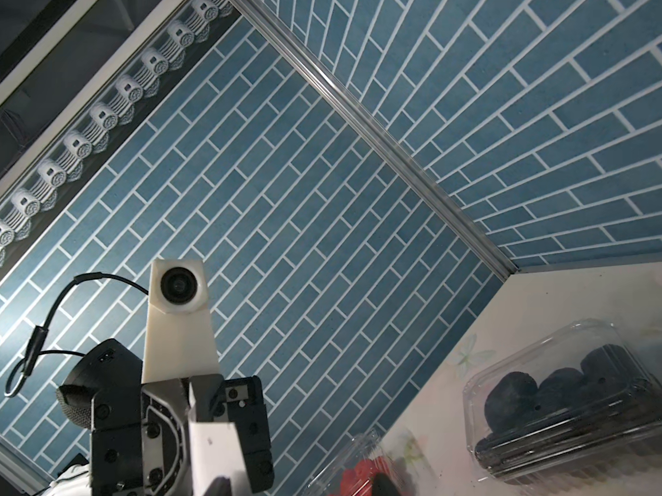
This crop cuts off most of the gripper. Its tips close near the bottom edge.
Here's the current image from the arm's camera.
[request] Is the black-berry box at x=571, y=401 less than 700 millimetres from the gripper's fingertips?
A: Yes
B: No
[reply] A
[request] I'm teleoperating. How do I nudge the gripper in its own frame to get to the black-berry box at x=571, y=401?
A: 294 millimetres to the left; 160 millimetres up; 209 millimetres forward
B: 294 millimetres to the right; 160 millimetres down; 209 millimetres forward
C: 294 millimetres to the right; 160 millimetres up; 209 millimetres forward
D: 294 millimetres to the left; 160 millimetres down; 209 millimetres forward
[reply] B
